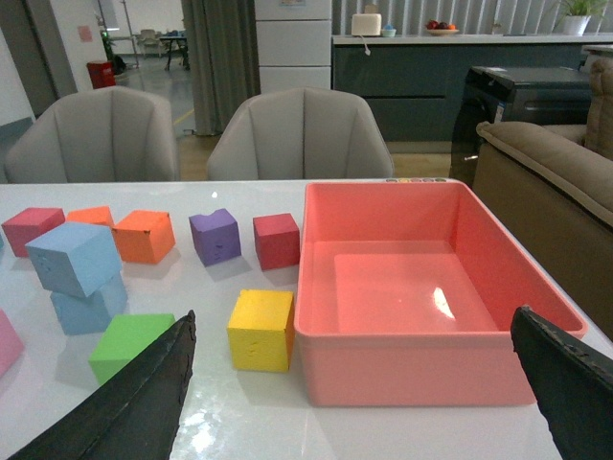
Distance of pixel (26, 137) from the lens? The camera is 1.012 m from pixel (26, 137).
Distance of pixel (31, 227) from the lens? The camera is 0.582 m from pixel (31, 227).
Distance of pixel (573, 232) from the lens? The camera is 1.097 m from pixel (573, 232).
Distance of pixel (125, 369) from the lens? The camera is 0.077 m from pixel (125, 369).
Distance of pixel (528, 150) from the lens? The camera is 1.344 m from pixel (528, 150).
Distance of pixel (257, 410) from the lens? The camera is 0.372 m from pixel (257, 410).
